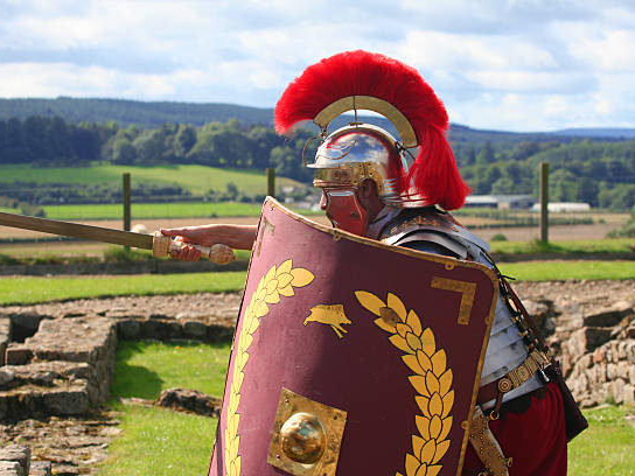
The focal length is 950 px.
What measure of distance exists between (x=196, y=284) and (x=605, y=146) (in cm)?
3184

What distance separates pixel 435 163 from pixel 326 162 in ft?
1.45

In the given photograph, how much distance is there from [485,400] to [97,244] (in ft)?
60.9

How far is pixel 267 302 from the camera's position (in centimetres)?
335

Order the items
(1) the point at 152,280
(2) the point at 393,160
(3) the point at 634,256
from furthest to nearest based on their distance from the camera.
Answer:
(3) the point at 634,256 → (1) the point at 152,280 → (2) the point at 393,160

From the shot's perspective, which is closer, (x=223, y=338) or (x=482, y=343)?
(x=482, y=343)

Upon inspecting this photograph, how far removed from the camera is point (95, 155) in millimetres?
57225

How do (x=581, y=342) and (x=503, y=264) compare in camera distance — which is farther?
(x=503, y=264)

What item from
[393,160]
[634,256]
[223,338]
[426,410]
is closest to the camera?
[426,410]

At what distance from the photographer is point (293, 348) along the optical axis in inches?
127

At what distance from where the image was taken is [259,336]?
3.36m

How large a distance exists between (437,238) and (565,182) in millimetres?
23698

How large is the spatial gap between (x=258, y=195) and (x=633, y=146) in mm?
16348

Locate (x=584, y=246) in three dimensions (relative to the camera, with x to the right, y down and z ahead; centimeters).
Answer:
(532, 17, 1893)

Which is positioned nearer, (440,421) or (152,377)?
(440,421)

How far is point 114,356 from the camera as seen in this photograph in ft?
35.2

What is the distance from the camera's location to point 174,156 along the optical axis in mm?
57847

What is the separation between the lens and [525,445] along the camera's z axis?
3572 mm

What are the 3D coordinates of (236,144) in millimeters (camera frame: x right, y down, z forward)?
(-4756, -5510, 55787)

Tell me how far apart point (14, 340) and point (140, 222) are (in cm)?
1316

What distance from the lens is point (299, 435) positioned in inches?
122

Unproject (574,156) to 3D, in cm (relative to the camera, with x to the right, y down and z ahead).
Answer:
(1059, -334, 3905)

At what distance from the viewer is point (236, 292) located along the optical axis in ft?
46.6
